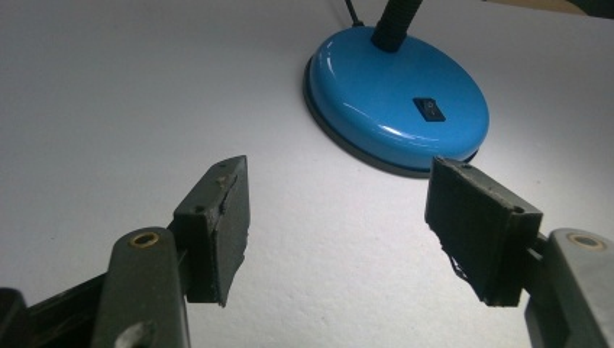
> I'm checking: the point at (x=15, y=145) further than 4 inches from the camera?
Yes
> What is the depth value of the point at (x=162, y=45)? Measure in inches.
8.8
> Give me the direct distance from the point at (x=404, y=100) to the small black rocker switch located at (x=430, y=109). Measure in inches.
0.7
